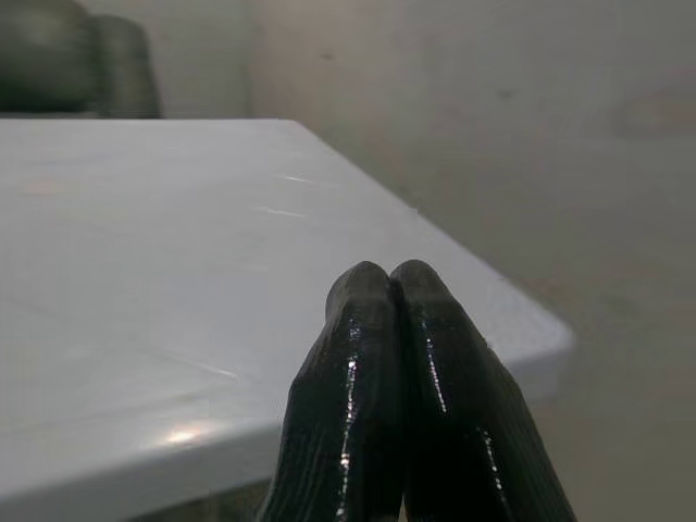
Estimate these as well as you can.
The distance from the camera to point (159, 369) is 0.25 metres.
Point (230, 335) appears at a camera distance of 0.28 metres.
Of point (49, 505) and point (67, 137), the one in front from the camera's view is point (49, 505).
Measured point to point, point (420, 100) and point (351, 277) are 0.78 metres apart.
